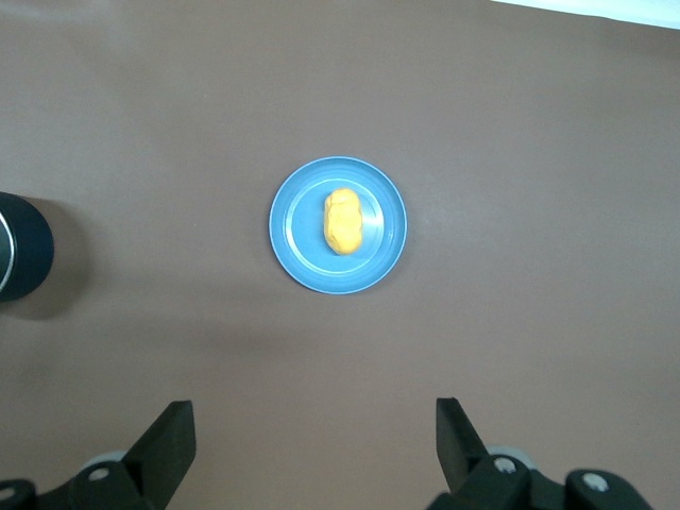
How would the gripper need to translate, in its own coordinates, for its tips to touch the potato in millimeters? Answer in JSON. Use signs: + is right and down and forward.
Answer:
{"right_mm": 15, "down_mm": -59, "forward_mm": 408}
